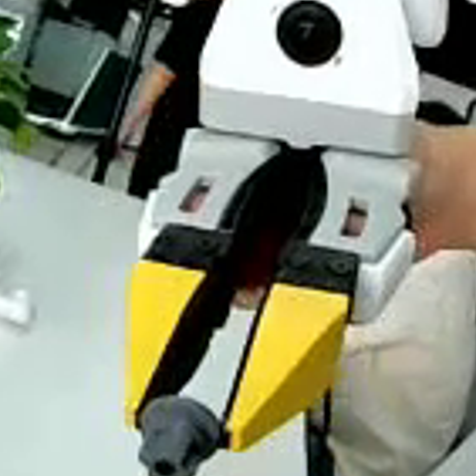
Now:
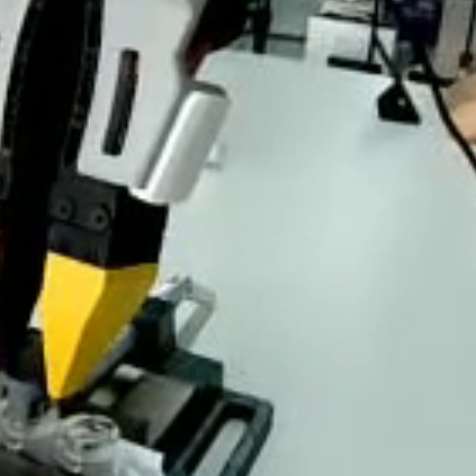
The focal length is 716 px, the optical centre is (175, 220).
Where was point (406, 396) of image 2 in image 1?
out of view
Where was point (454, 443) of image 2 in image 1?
out of view
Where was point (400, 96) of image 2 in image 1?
hidden
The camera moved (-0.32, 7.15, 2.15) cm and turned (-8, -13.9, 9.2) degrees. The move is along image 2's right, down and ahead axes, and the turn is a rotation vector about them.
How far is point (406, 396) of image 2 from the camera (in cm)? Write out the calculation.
Same point in image 1: out of view, so can't triangulate
Estimated depth ~ 35.1 cm
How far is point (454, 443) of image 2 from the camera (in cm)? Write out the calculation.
Same point in image 1: out of view, so can't triangulate
Estimated depth ~ 31.3 cm
